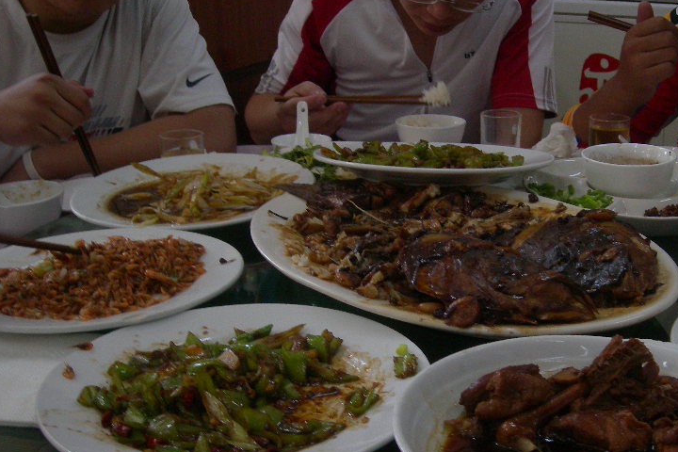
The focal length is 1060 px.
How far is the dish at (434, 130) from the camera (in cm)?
148.4
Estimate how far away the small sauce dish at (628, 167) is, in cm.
119.9
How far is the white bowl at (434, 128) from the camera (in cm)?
148.4
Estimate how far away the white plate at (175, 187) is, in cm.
115.1
